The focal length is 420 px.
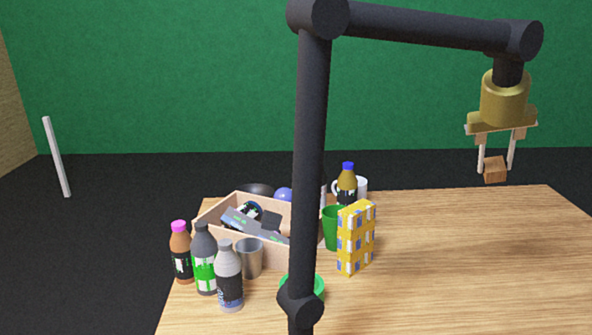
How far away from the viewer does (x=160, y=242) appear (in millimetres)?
2479

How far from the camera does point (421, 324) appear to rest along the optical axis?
0.83m

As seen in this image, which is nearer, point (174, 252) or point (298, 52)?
point (298, 52)

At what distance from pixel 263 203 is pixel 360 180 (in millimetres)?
319

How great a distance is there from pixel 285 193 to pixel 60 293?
150.7 centimetres

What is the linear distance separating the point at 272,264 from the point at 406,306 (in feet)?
1.08

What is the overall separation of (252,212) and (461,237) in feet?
1.90

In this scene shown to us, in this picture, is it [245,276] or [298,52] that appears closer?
[298,52]

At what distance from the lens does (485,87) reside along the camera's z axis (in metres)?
0.63

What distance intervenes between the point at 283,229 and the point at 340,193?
0.637 ft

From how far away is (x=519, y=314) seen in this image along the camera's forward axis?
85.1 centimetres

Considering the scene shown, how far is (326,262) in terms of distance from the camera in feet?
3.40

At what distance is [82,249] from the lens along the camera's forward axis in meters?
2.44

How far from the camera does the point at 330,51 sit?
49.8cm

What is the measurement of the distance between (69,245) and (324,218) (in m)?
2.05

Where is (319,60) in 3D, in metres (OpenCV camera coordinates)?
(0.028, -0.126, 0.491)

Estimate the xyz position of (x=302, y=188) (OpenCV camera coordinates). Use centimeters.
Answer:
(0.8, 2.8, 55.0)

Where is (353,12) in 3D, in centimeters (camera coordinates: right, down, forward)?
(6.6, -17.9, 48.3)

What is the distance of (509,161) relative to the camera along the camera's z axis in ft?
2.52

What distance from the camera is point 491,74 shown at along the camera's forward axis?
2.100ft
